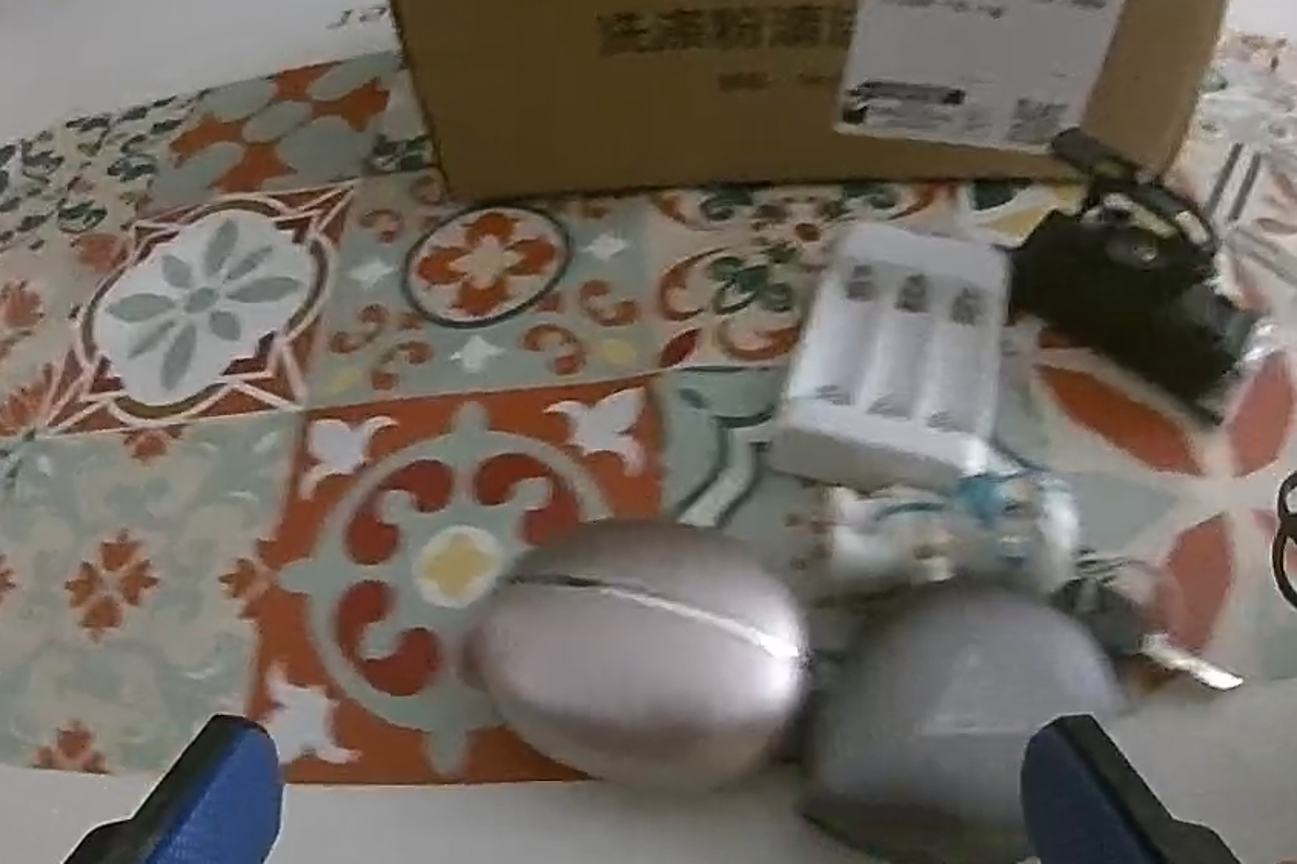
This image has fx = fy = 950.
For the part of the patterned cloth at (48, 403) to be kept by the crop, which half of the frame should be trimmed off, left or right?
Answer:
right
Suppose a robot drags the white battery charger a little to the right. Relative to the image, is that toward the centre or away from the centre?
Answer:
away from the centre
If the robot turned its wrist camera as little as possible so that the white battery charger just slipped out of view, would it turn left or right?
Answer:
left
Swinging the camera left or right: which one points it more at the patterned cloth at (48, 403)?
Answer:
left
